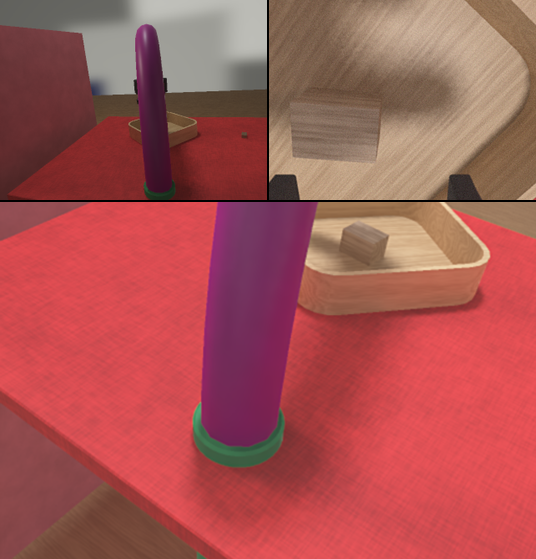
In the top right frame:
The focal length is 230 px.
Give me the range from the camera to the block located at (336,125). (in centimeters)

About 14.4 cm

What's the 3D distance the spot at (530,65) to the bin located at (431,70)? (in centimeters)

About 7.1 cm

The block located at (336,125) to the spot at (329,80), how far? (in centimeters)

About 4.3 cm

how far away is the bin located at (431,70) from the camera in this shot
(in centimeters)

About 17.0 cm

Depth of the spot at (329,80) from the viewer? (in centimeters)

About 17.1 cm

Is the spot at (454,43) less than 40 cm from the camera?

Yes

How far would I have to move to get from the spot at (408,80) to the spot at (419,89) in a straight line? (in centimeters)

About 1.1 cm

How far is the spot at (412,59) located from the spot at (454,43)? (in centimeters)

About 3.2 cm

